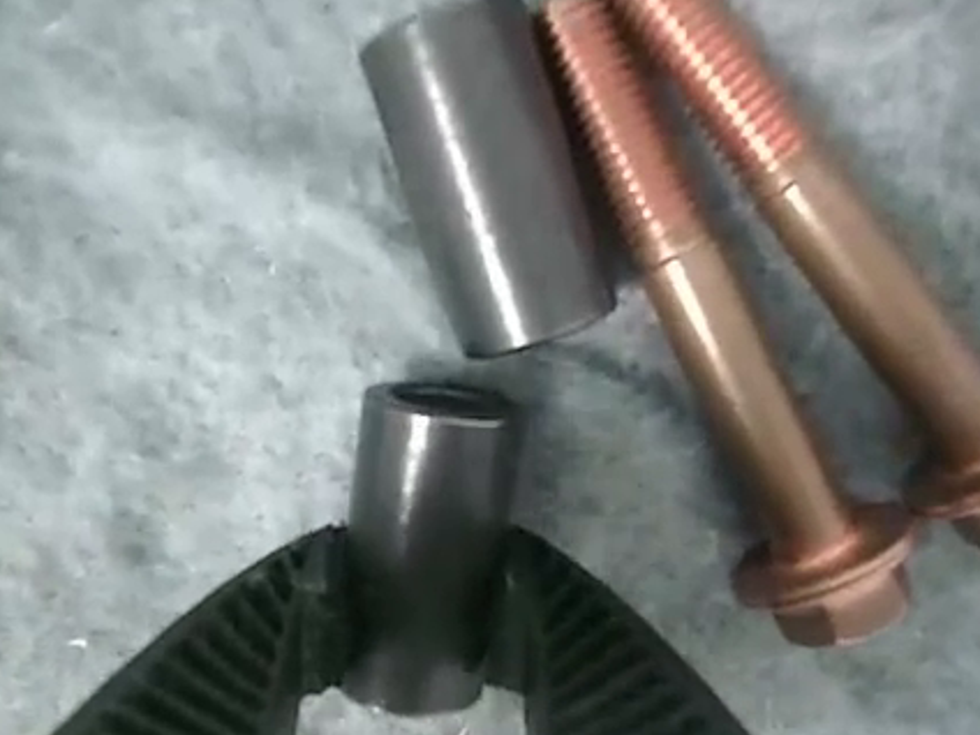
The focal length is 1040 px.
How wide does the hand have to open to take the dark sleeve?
1.6 cm

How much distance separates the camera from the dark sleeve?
11.1 cm

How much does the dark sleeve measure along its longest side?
3.8 cm

